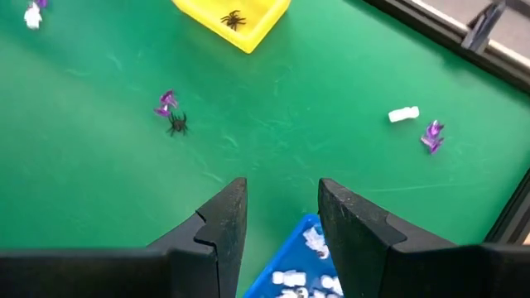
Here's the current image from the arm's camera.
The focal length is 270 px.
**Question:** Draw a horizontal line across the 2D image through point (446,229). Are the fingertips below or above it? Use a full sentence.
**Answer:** The fingertips appear above point (446,229) in the 2D image.

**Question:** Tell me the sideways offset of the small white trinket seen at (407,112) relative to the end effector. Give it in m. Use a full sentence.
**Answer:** I need to move sideways to line up with the small white trinket seen at (407,112), and the move is 0.158 m to the right.

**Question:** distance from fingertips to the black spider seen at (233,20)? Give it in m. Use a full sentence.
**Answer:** The straight-line distance between the gripper tips and the black spider seen at (233,20) is 0.321 m.

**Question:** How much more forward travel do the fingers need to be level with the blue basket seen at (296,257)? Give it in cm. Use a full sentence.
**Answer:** Along the tool axis, the blue basket seen at (296,257) sits beyond the tool tip by 13.9 cm.

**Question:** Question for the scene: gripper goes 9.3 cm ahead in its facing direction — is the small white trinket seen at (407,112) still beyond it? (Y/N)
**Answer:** Y.

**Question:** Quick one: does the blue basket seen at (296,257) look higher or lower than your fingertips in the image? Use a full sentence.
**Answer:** In the image, the blue basket seen at (296,257) appears lower than the fingertips.

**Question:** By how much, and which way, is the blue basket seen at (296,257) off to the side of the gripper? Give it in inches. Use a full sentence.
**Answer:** Taken left-right from the claw, the blue basket seen at (296,257) is located 1.0 in to the right.

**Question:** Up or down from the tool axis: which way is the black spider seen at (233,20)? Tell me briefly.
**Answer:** It's up in the gripper's frame.

